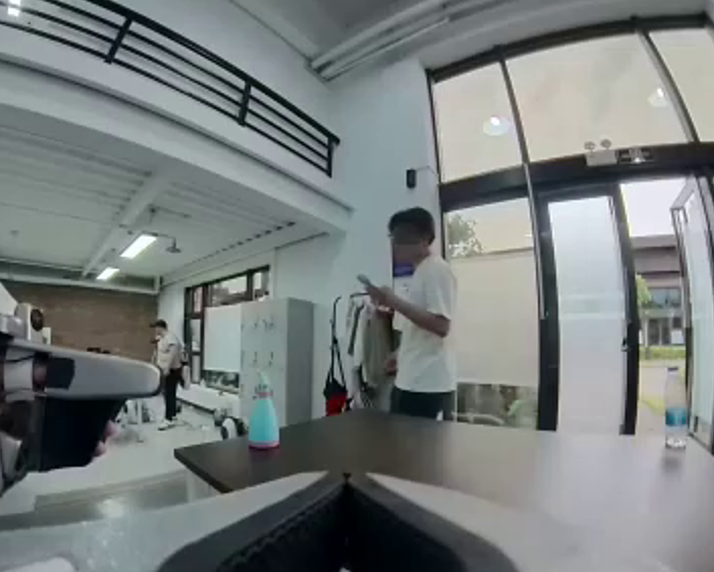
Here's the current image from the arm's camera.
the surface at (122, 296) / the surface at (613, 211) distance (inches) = 299.5
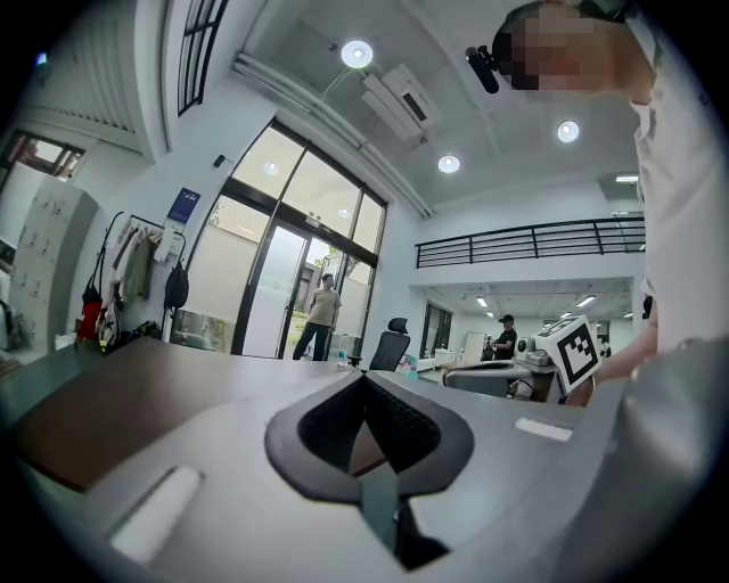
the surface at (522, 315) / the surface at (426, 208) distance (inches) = 223.7
